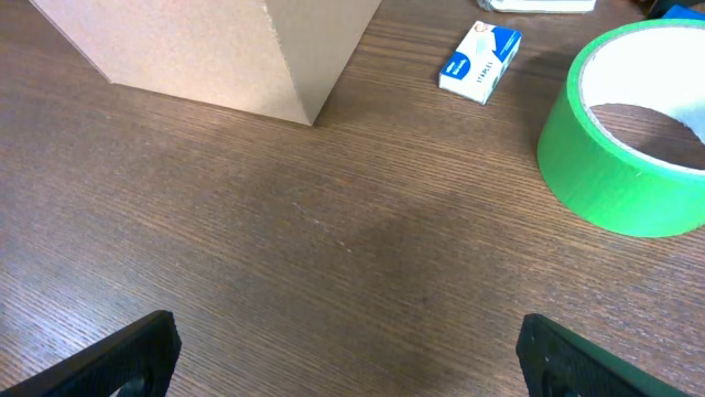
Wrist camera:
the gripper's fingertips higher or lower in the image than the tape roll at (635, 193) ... lower
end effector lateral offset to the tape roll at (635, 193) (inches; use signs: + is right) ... 5
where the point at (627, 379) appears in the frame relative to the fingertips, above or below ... below
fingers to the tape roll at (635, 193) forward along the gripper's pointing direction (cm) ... 6
